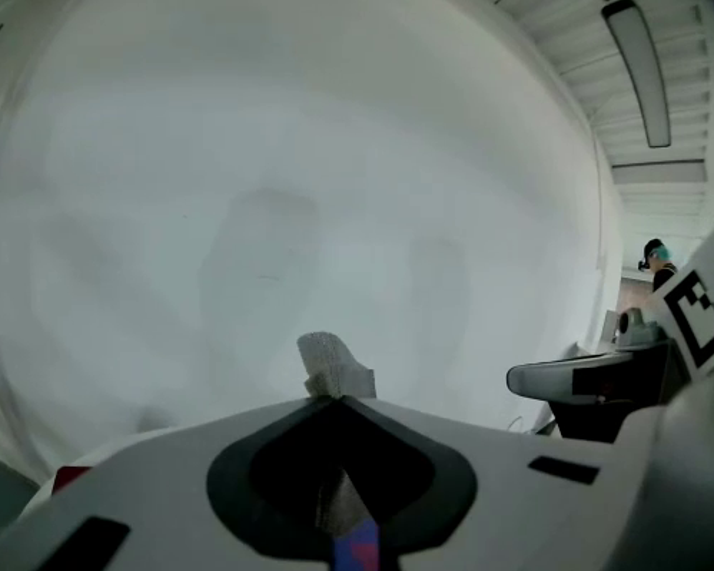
Does the point at 402,301 appear closer to the camera than the point at 238,143 in this picture? (Y/N) -> N
hey which is further back, the point at 299,100 or the point at 387,407 -> point at 299,100
Along the viewing direction, how far away is the point at 391,334? Measure in centimeters. No need to be exact. Leave out the unit. -> 49
How far away from the viewer does the point at 301,89 sit? Measure in centimeters. No need to be exact. Leave out the unit. -> 34
